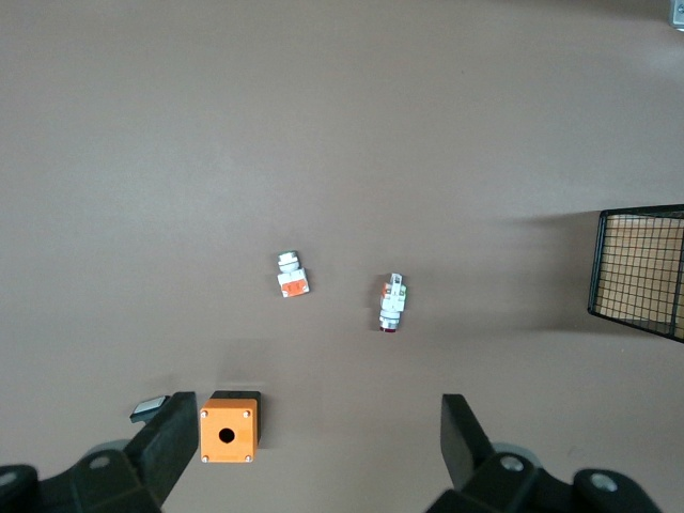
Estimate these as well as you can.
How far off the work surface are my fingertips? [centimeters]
45.0 cm
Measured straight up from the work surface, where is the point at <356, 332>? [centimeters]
0.0 cm
